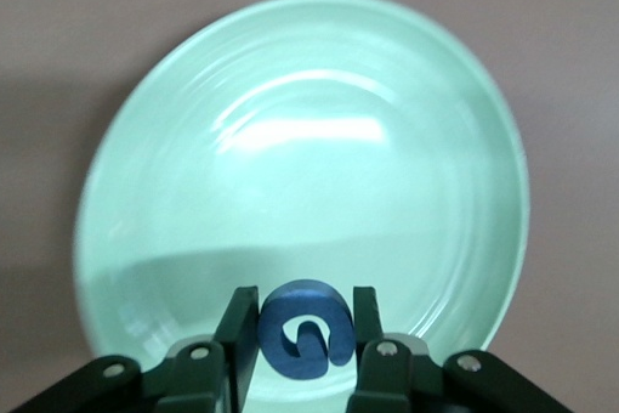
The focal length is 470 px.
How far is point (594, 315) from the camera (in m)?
0.29
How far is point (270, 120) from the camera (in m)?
0.20
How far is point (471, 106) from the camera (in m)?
0.22
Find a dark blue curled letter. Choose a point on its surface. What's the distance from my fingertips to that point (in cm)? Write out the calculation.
Where the fingertips would meet: pixel (304, 311), depth ≈ 16.4 cm
Dark blue curled letter: pixel (305, 337), depth ≈ 13.9 cm
Ahead = object depth - fingertip depth = 13.9 - 16.4 = -2.5 cm
Right of the fingertips ≈ 0.2 cm
Down from the fingertips ≈ -0.1 cm
Total distance = √(ahead² + right² + down²) = √((-2.5)² + 0.2² + (-0.1)²) = 2.5 cm
